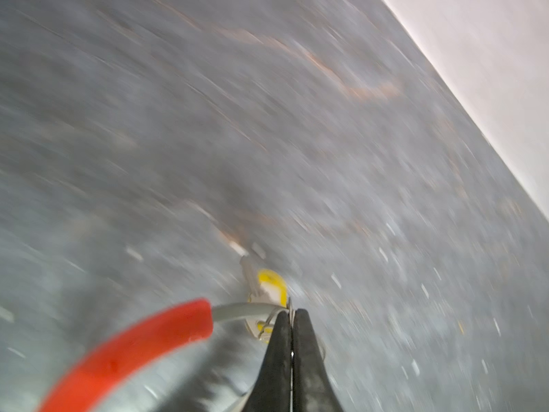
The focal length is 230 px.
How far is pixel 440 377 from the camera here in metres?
0.24

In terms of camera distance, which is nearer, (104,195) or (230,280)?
(104,195)

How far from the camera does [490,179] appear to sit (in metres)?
0.30

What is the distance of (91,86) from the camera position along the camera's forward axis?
130 millimetres

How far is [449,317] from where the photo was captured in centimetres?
24.9

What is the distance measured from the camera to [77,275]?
12.7 centimetres

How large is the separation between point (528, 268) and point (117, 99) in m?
0.55

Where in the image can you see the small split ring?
(267,323)

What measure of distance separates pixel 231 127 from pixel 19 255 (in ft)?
0.40

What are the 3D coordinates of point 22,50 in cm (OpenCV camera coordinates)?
(-12.3, -7.1, 12.0)

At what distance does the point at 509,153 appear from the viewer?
1.044 feet

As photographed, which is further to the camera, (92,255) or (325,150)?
(325,150)

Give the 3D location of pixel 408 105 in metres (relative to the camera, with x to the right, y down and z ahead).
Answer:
(0.144, -0.101, 0.231)

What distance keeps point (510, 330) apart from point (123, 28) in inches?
20.46

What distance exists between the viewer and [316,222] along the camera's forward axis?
0.599ft

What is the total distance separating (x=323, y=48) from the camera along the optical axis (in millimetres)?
190

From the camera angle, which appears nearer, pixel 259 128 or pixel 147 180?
pixel 147 180

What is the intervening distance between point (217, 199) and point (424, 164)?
0.22 metres

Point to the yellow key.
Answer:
(270, 285)
